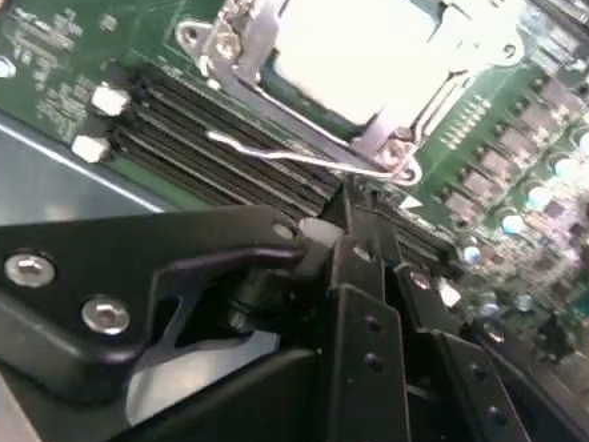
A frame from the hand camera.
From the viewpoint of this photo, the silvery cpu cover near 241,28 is 0.178 metres away.
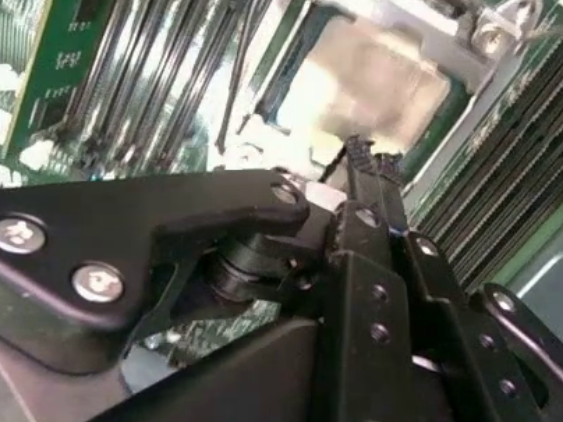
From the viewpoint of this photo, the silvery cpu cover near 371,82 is 0.165 metres away.
